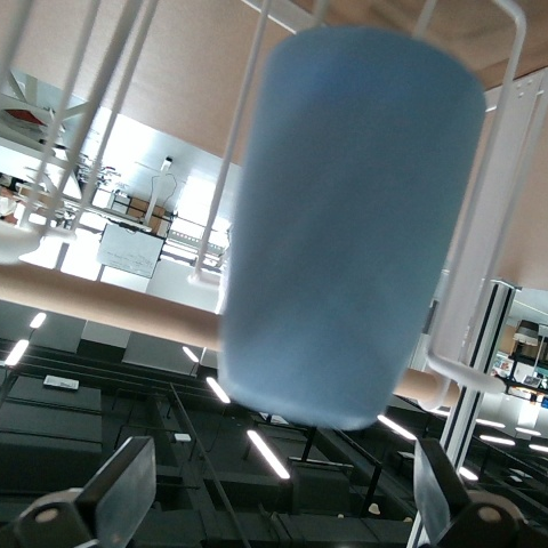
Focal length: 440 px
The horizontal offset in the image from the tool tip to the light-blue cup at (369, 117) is 0.9in to the right.
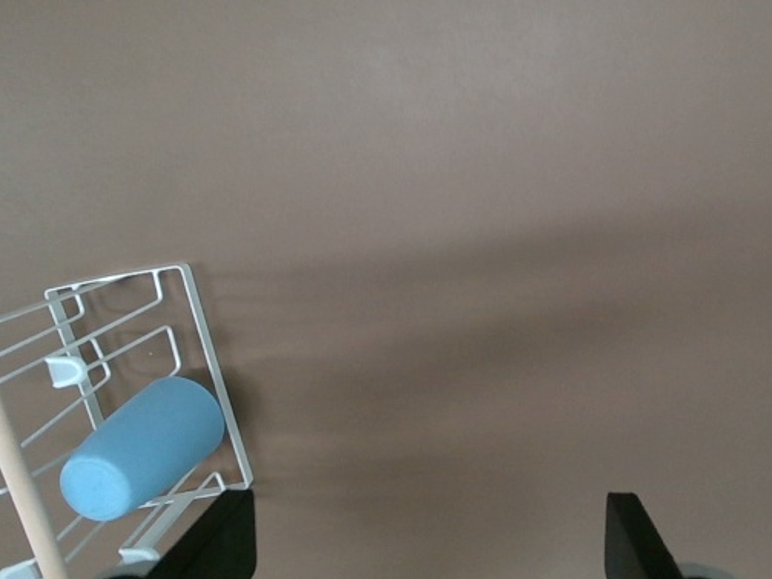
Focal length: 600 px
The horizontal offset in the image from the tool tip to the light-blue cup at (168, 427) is 8.9in to the left.
